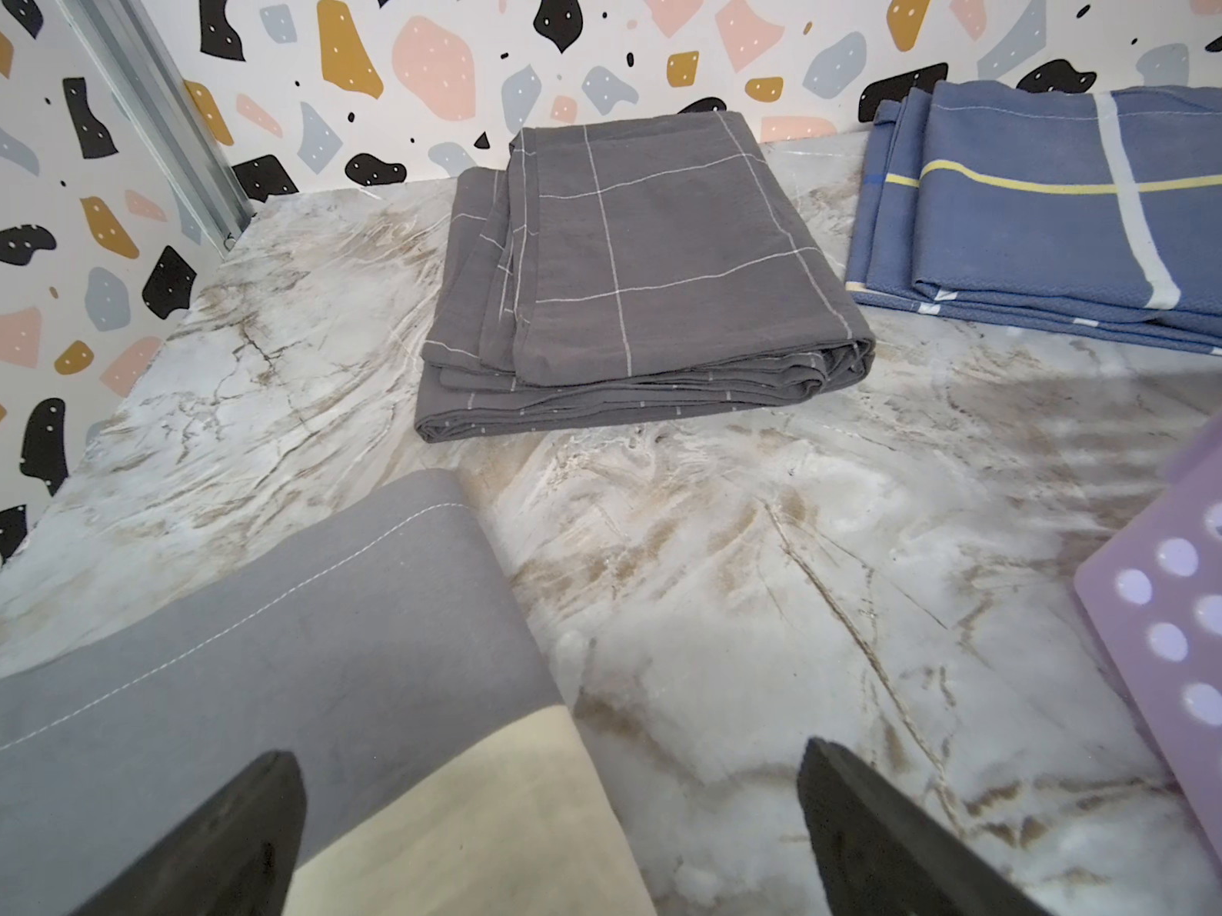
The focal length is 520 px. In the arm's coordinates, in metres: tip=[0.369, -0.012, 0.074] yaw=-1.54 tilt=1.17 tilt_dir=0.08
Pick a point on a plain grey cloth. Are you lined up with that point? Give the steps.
Plain grey cloth: pixel (182, 678)
Going straight down, the gripper lands at: (576, 806)
Offset right in the image: about -0.141 m
Offset up in the image: about 0.041 m
Image right, in the arm's axes = (cos(yaw), sin(yaw)) = (cos(-1.54), sin(-1.54)) = (0.031, -1.000)
Image up, in the arm's axes = (-sin(yaw), cos(yaw)) = (1.000, 0.031)
Move = offset right * image right + offset up * image up = -0.141 * (0.031, -1.000) + 0.041 * (1.000, 0.031) = (0.037, 0.142) m
Goal = tip + move = (0.369, -0.012) + (0.037, 0.142) = (0.406, 0.130) m
Distance to move = sqrt(0.037^2 + 0.142^2) = 0.147 m
Lined up (within 0.02 m)? 0.147 >= 0.02, so no
